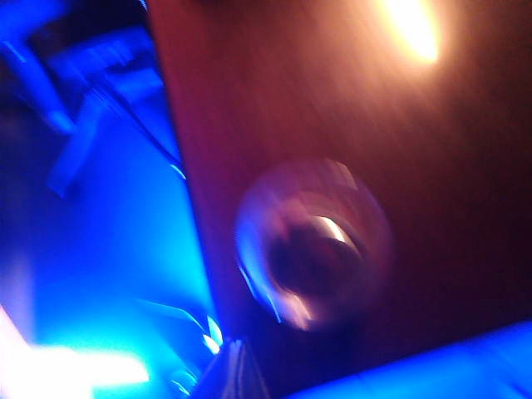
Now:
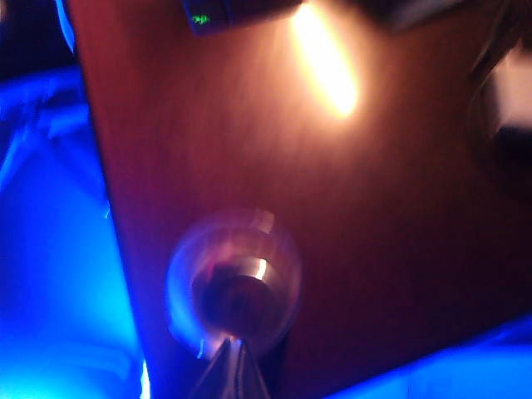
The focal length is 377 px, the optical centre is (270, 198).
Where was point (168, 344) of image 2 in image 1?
[242, 296]
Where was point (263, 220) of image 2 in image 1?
[337, 176]
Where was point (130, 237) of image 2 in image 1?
[203, 191]
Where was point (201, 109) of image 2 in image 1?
[271, 61]
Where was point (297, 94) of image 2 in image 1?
[374, 39]
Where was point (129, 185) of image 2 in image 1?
[201, 141]
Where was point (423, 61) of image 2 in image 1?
out of view
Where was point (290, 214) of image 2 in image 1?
[366, 169]
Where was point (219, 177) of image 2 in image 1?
[290, 131]
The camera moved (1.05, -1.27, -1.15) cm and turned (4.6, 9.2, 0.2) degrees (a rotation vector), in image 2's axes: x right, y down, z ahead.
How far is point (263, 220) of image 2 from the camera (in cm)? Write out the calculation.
Same point in image 1: (337, 176)
Lens distortion: small
With the camera's turn undone = (337, 176) rotated by (-4.6, -9.2, -0.2) degrees = (276, 206)
Shift in y = 206 - 220 = -14 px
Pixels from centre = 206 - 198 = 8 px
Depth = (focal length × move down - pixels from centre × move ahead) / shift = (377 × (-1.27) - 8 × (-1.15)) / (-14) = (-478.79 - (-9.2)) / (-14) = -469.59 / (-14) = 33.5 cm
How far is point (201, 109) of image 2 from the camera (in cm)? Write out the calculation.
Same point in image 1: (271, 61)
Lens distortion: small
With the camera's turn undone = (271, 61) rotated by (-4.6, -9.2, -0.2) degrees = (210, 93)
Shift in y = 93 - 109 = -16 px
Pixels from centre = 93 - 198 = -105 px
Depth = (focal length × move down - pixels from centre × move ahead) / shift = (377 × (-1.27) - (-105) × (-1.15)) / (-16) = (-478.79 - 120.75) / (-16) = -599.54 / (-16) = 37.5 cm
